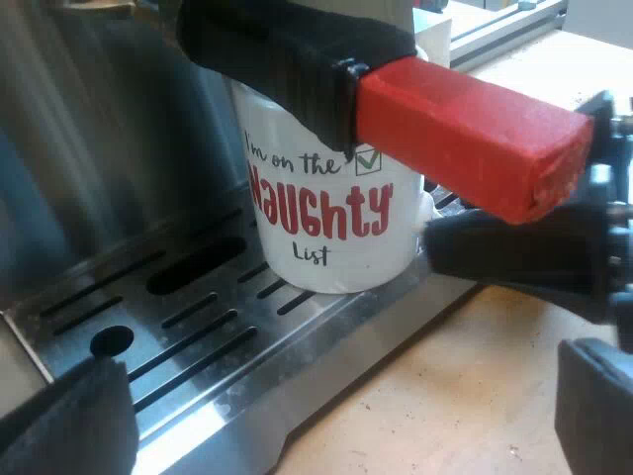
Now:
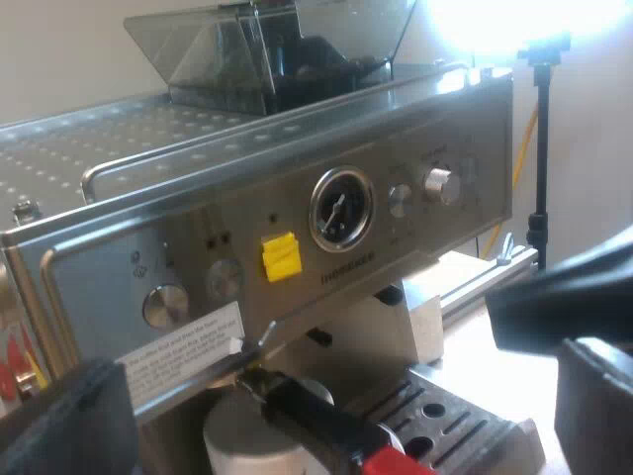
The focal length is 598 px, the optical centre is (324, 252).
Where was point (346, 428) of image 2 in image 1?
[328, 28]
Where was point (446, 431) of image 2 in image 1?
hidden
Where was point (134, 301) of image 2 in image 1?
out of view
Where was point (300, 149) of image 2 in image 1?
out of view
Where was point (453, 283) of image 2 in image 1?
[463, 27]
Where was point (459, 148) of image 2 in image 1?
out of view
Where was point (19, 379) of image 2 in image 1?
out of view
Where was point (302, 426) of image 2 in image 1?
[243, 33]
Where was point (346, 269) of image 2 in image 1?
out of view
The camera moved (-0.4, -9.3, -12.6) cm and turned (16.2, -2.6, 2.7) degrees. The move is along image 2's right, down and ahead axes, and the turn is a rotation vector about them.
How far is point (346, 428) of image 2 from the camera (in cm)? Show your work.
In image 1: (328, 28)
Lens distortion: small
Without the rotation = (328, 28) rotated by (-16.2, 2.6, -2.7) degrees = (348, 206)
Disparity in y = 206 - 428 = -222 px
Pixels from centre = 206 - 252 = -46 px
Depth = (focal length * move down - pixels from centre * move ahead) / disparity = (598 * (-9.3) - (-46) * (-12.6)) / (-222) = (-5561.4 - 579.6) / (-222) = -6141 / (-222) = 27.7 cm
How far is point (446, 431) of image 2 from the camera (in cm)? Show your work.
In image 1: hidden, so can't triangulate
Depth by eye ≈ 46.5 cm
